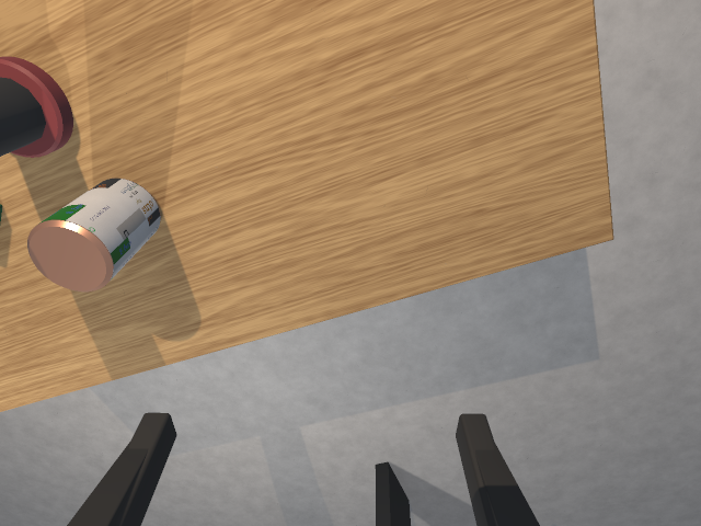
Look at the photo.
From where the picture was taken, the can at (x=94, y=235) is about 37 cm away.
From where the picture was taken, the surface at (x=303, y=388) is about 147 cm away.
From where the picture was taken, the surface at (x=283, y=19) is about 37 cm away.
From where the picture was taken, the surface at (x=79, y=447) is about 170 cm away.
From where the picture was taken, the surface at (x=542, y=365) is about 138 cm away.
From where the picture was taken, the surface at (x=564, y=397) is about 145 cm away.
